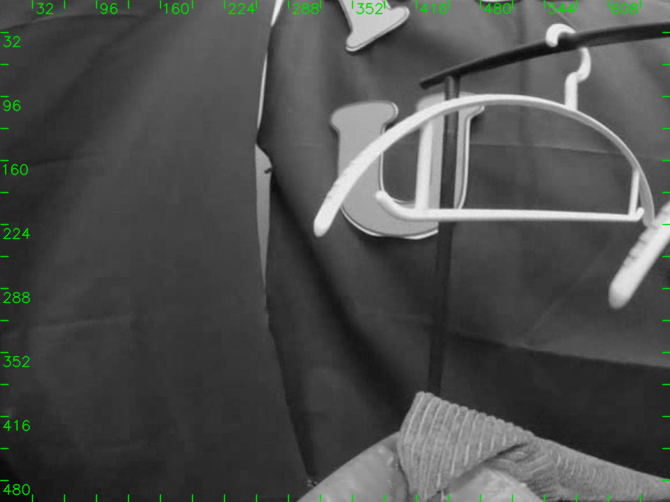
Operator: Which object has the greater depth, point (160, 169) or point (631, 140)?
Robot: That's point (160, 169).
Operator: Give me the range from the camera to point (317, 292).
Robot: 74cm.
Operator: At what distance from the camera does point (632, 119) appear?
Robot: Depth: 34cm.
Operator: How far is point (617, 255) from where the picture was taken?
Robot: That's 37cm.
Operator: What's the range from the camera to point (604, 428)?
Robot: The depth is 39cm.
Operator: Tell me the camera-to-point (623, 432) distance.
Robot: 37cm.
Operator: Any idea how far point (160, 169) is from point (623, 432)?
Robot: My estimate is 92cm.
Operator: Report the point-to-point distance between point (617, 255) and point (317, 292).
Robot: approx 55cm
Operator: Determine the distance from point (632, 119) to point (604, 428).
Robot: Just about 54cm.
